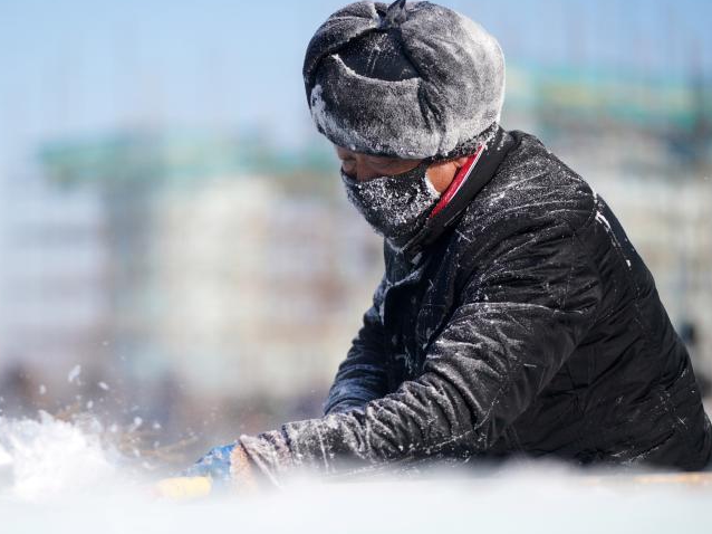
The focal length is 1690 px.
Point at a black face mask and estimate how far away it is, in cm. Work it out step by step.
Position in the image: (394, 202)
Endpoints: (347, 197), (433, 207)
Size in the image = sqrt((433 - 347)^2 + (207 - 197)^2) = 87 px
Real size ≈ 12.5 cm
Distance from the camera = focal length * real size / size in the image = 1690 * 12.5 / 87 = 242.8 cm
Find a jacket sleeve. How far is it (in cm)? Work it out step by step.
Position in the image: (464, 360)
Endpoints: (273, 480), (592, 263)
Size in the image = sqrt((592 - 273)^2 + (480 - 263)^2) = 386 px
Real size ≈ 50.6 cm
Distance from the camera = focal length * real size / size in the image = 1690 * 50.6 / 386 = 221.5 cm
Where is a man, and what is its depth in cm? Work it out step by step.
Position in the image: (474, 280)
Endpoints: (354, 3), (564, 459)
Size in the image = sqrt((564 - 354)^2 + (459 - 3)^2) = 502 px
Real size ≈ 70.0 cm
Distance from the camera = focal length * real size / size in the image = 1690 * 70.0 / 502 = 235.7 cm
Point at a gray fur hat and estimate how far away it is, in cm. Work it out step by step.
Position in the image: (404, 80)
Endpoints: (304, 67), (502, 94)
Size in the image = sqrt((502 - 304)^2 + (94 - 67)^2) = 200 px
Real size ≈ 28.0 cm
Distance from the camera = focal length * real size / size in the image = 1690 * 28.0 / 200 = 236.6 cm
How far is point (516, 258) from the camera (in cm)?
226.4
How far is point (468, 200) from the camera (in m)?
2.374
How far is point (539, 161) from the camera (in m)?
2.391
